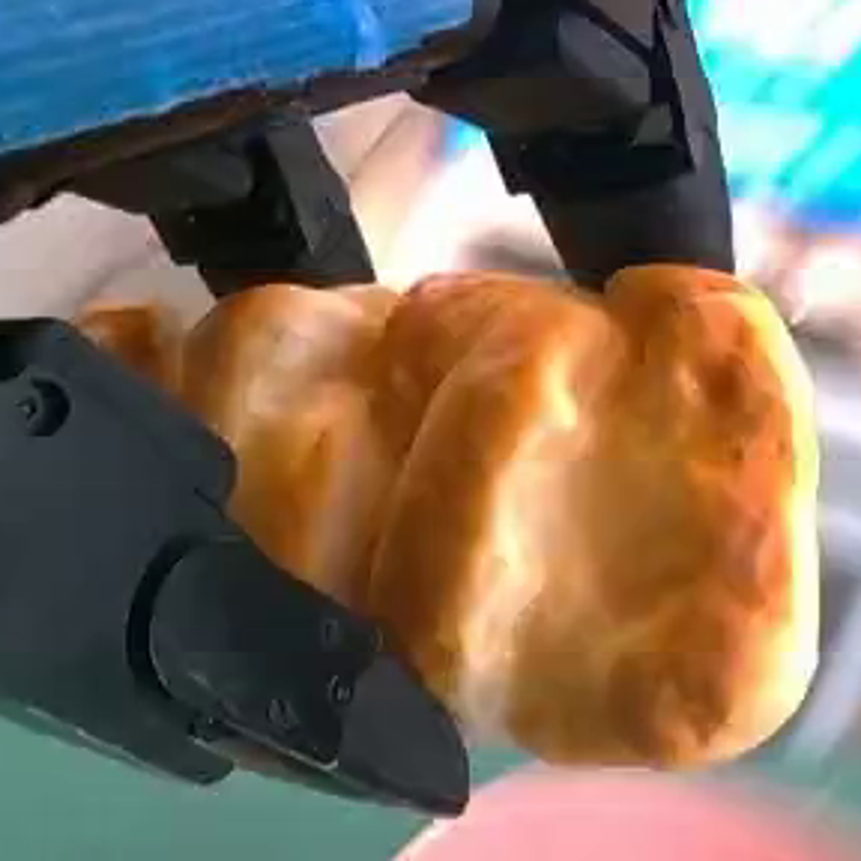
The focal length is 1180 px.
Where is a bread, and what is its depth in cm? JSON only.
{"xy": [554, 482], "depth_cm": 13.1}
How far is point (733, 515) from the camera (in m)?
0.13
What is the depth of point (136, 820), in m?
0.44
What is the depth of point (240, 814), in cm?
45.8
